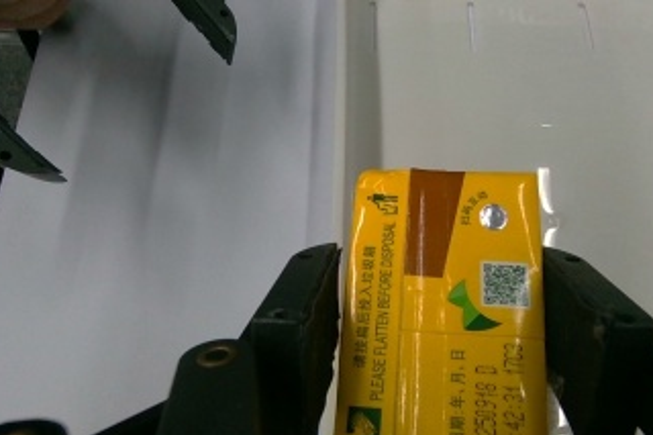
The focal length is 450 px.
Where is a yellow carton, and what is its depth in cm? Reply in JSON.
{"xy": [441, 409], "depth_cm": 7.0}
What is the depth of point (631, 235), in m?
0.21
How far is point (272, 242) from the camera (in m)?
0.21
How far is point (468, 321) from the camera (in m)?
0.07
